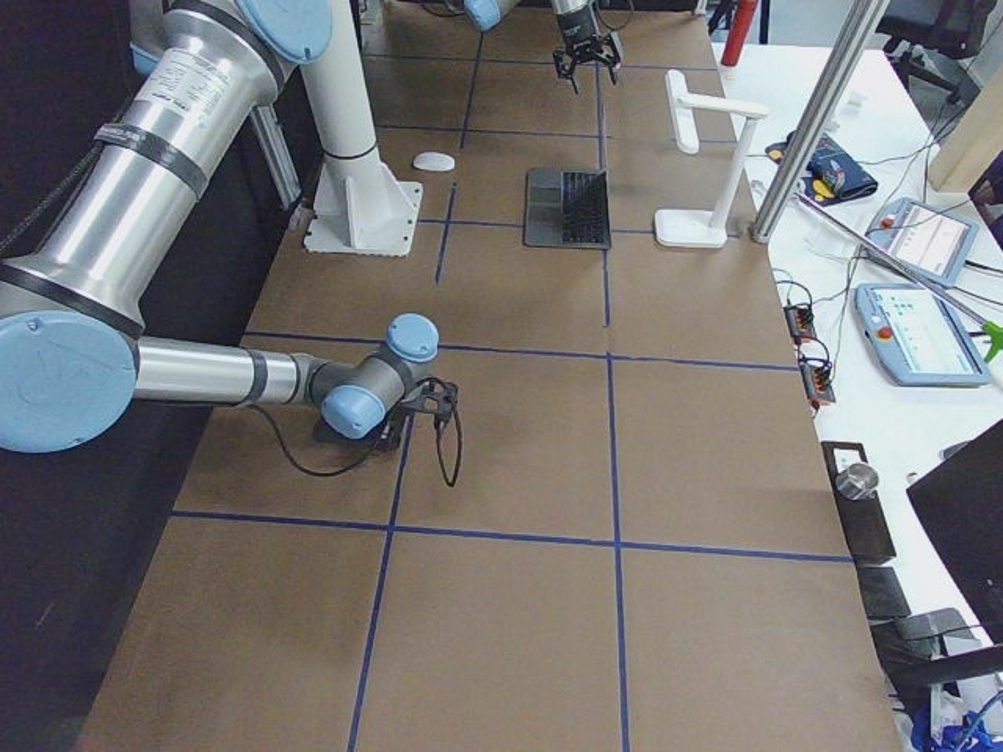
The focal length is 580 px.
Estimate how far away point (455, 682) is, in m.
0.89
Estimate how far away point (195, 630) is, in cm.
92.9
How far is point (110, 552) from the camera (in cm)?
103.5
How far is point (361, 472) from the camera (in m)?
1.08
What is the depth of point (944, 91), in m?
3.44
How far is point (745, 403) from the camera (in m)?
1.18
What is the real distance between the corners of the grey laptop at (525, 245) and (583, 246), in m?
0.14
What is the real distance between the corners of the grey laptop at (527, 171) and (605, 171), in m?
0.21
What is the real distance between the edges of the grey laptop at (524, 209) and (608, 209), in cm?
22.0
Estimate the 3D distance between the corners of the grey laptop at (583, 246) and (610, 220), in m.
0.12
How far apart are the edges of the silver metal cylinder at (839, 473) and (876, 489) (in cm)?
8.5
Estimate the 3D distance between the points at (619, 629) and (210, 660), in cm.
64.6
